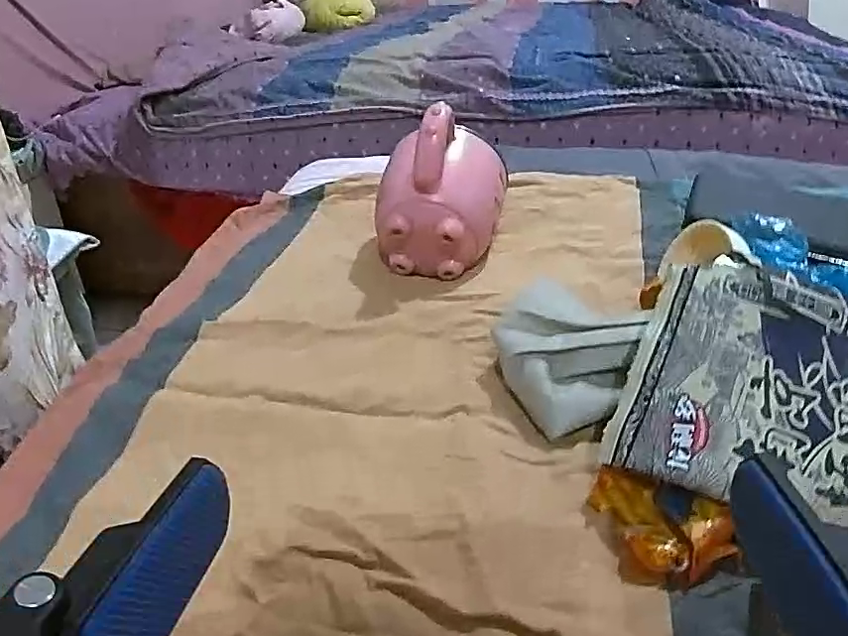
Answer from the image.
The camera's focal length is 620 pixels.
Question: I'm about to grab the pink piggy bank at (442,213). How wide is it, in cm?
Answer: About 7.2 cm across.

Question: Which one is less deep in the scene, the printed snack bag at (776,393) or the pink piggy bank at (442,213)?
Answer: I'd say the printed snack bag.

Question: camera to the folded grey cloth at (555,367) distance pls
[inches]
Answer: I'd estimate 9.8 in.

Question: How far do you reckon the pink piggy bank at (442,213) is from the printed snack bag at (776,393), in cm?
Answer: Best guess: 19.9 cm.

